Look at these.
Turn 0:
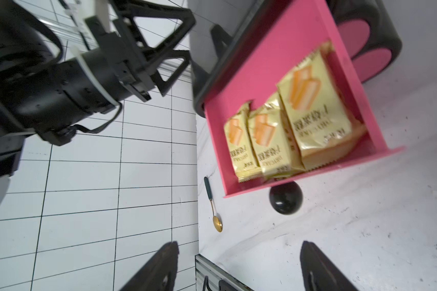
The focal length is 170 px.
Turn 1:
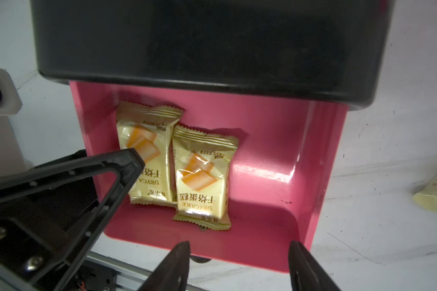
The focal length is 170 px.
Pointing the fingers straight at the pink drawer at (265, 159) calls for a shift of 20 millimetres to the right and 19 millimetres up.
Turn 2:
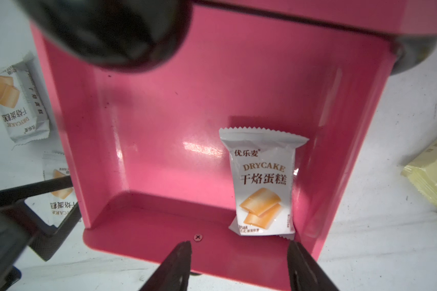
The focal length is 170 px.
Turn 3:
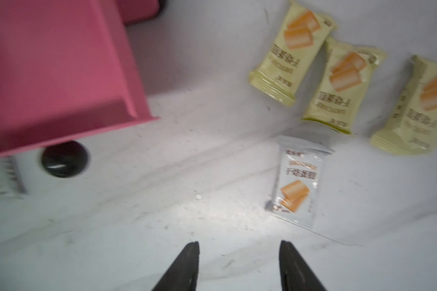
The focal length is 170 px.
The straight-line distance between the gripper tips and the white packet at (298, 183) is 114 millimetres.
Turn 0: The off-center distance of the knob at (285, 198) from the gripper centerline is 38 millimetres to the right.
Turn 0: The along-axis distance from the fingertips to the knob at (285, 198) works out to 58 millimetres.
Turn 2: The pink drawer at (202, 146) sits 85 millimetres from the gripper's fingertips.
